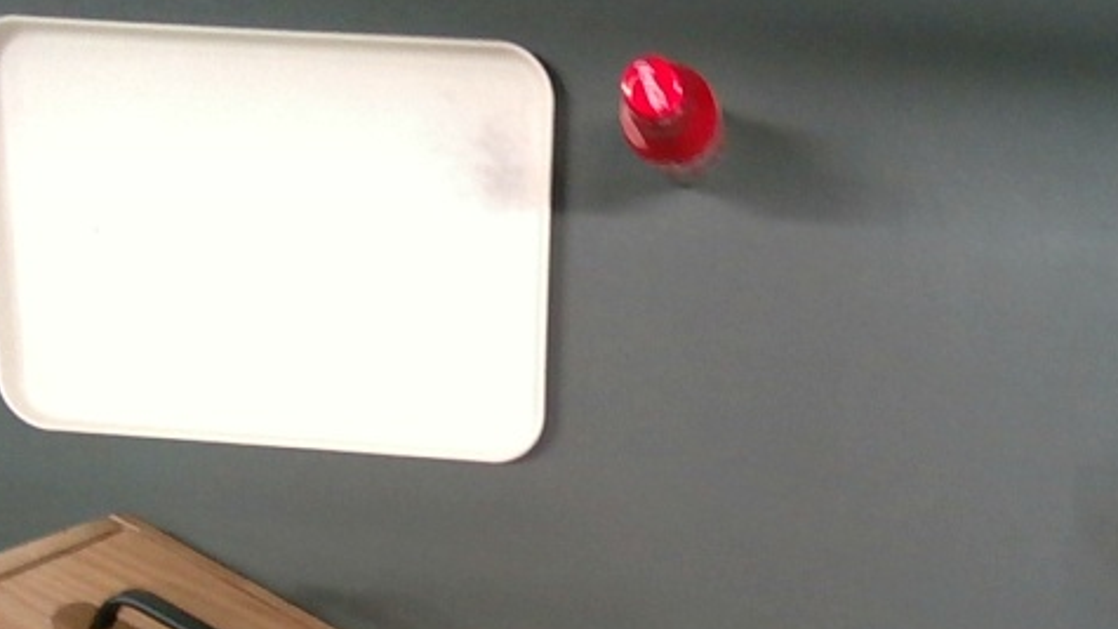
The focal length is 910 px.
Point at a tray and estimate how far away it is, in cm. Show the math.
Position in the image: (267, 236)
Opposite edges: (246, 441), (267, 31)
Span in pixels = sqrt((267 - 246)^2 + (441 - 31)^2) = 411 px
Actual span ≈ 26.8 cm
Distance = focal length * actual span / span in pixels = 910 * 26.8 / 411 = 59.3 cm
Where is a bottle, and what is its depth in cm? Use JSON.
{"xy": [669, 107], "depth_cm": 40.0}
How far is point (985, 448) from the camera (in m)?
0.606
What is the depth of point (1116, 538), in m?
0.614
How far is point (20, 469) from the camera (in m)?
0.637
